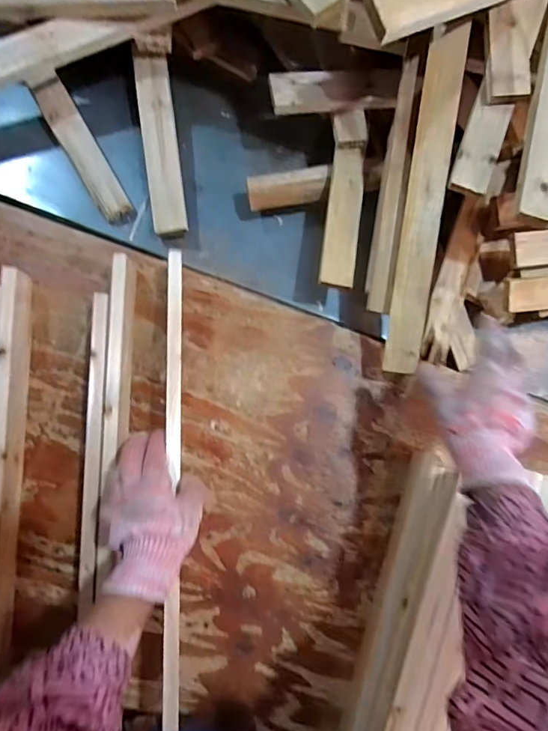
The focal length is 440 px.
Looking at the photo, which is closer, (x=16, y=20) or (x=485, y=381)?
(x=485, y=381)

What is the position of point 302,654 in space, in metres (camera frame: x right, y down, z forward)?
(0.034, 0.345, 0.493)

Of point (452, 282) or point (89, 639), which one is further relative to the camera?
point (452, 282)

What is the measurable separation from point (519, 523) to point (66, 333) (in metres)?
0.521

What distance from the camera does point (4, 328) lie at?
50.7 cm

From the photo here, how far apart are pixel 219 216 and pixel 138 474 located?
1.159ft

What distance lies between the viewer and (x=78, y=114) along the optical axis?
592 mm

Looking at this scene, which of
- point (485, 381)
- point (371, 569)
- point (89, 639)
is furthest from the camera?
point (371, 569)

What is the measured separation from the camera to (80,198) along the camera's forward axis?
59.1 centimetres

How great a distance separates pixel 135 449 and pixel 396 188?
0.407m

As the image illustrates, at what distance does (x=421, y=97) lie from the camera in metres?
0.497

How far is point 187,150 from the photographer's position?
62.0 cm

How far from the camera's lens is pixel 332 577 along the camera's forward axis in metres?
0.510

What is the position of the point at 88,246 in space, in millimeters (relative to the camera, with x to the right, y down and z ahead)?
(-224, -143, 568)

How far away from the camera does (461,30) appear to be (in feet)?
1.586

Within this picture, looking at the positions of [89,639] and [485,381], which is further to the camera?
[485,381]

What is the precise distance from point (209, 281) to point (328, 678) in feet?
1.665

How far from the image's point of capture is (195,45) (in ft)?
2.010

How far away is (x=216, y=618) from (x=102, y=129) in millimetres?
632

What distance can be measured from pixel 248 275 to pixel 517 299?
0.338 m

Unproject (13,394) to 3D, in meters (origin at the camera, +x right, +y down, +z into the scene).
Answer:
(-0.286, 0.034, 0.503)

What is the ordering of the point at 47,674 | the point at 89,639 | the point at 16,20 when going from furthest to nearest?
the point at 16,20 → the point at 89,639 → the point at 47,674

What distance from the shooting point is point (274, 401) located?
21.55 inches
